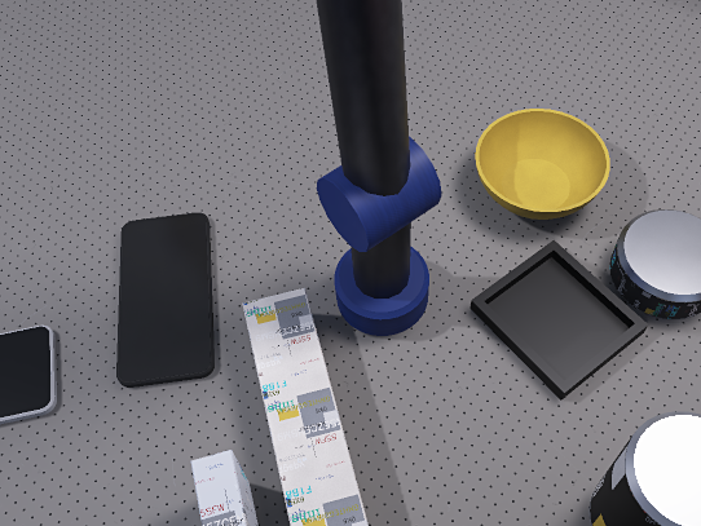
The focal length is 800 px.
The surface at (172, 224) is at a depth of 68.3 centimeters.
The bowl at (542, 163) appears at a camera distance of 70.2 centimeters.
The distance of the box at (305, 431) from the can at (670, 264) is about 30.1 centimeters.
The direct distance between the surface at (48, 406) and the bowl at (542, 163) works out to 45.0 centimeters.
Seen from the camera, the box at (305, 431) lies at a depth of 54.3 centimeters.
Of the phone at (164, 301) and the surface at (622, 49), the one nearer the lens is the phone at (164, 301).
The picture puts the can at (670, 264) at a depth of 60.6 centimeters.
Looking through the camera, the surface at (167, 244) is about 67.1 centimeters away.
